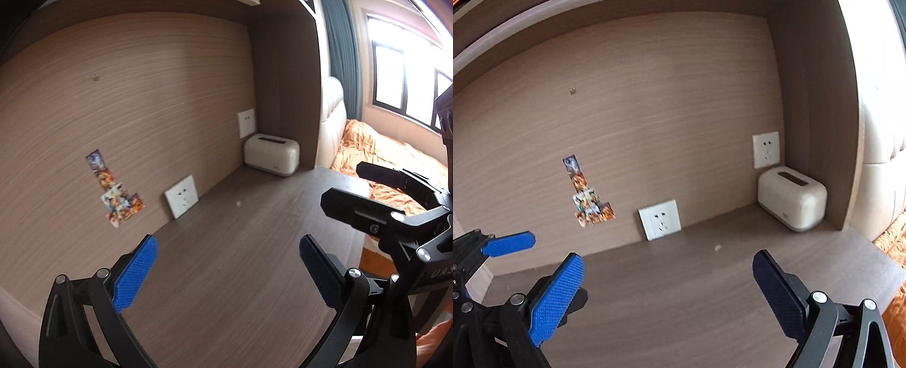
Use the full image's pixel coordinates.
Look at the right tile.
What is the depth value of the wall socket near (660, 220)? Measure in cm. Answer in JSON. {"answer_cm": 47.0}
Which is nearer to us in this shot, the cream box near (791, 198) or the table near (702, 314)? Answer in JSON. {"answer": "table"}
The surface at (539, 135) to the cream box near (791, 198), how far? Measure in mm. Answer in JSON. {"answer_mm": 528}
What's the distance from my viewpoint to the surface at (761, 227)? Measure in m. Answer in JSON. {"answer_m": 0.447}
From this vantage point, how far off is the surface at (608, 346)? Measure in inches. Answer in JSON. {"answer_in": 9.4}
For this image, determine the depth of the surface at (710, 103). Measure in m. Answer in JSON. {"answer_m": 0.418}
